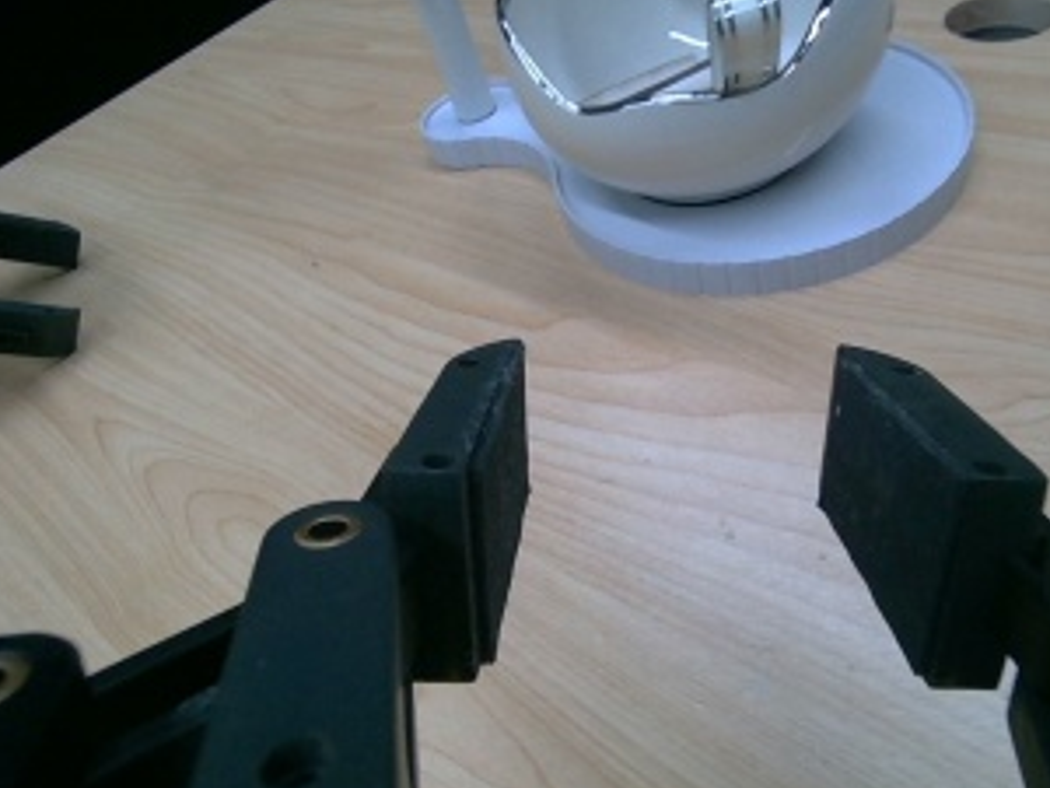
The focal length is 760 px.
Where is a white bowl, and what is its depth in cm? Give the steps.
Position in the image: (680, 134)
Endpoints: (512, 80), (866, 80)
Apparent span = 866 − 512 = 354 px
Physical span ≈ 11.6 cm
Depth = focal length × physical span ÷ apparent span = 760 × 11.6 ÷ 354 = 24.9 cm
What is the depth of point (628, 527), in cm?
21.9
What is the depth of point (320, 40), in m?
0.53
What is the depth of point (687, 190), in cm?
26.3
